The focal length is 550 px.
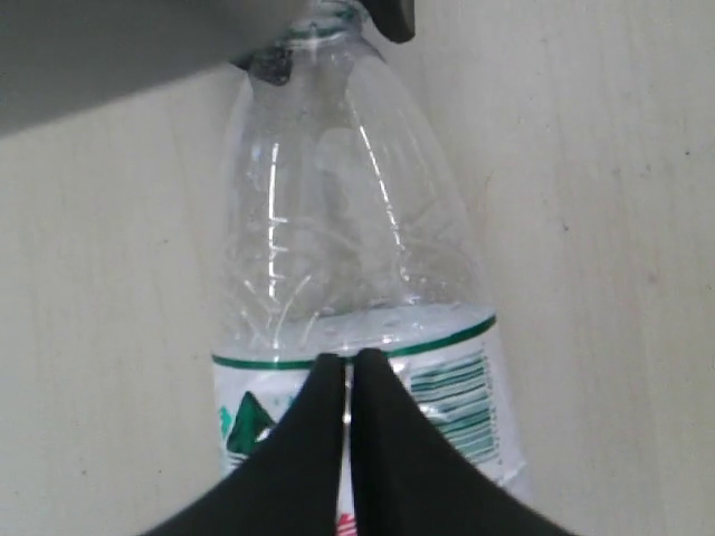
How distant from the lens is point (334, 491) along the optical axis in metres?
0.068

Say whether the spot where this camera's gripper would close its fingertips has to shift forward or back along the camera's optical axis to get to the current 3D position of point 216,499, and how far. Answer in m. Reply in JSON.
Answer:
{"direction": "back", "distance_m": 0.055}

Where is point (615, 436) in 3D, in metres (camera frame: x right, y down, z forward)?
(0.080, 0.059, 0.171)

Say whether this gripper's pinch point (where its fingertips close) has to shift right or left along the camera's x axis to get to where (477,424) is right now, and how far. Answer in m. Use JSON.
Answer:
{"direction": "right", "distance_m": 0.029}

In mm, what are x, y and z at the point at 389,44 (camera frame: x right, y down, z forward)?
(11, -63, 173)

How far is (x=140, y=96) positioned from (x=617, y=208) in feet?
0.498

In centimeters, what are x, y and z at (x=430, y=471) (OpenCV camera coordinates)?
(1.0, 3.0, 7.3)

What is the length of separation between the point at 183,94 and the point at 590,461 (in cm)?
16.9

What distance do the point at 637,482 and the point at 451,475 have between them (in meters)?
0.130

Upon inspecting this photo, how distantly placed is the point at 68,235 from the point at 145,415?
0.197 feet

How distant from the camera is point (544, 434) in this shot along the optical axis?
0.560ft

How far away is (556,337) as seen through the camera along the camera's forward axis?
17.2cm

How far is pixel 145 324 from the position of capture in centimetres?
17.0

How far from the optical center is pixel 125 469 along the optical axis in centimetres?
16.9

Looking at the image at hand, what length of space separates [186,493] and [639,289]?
153mm

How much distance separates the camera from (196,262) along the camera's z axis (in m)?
0.170

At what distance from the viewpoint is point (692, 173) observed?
0.570 ft

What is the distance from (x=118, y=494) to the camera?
169 mm

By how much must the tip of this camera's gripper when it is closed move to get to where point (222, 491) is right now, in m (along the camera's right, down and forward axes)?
(-0.016, -0.002, -0.053)

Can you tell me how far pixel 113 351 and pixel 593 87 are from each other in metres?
0.170

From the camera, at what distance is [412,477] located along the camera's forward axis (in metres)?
0.071

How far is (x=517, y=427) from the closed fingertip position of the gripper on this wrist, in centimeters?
7.4
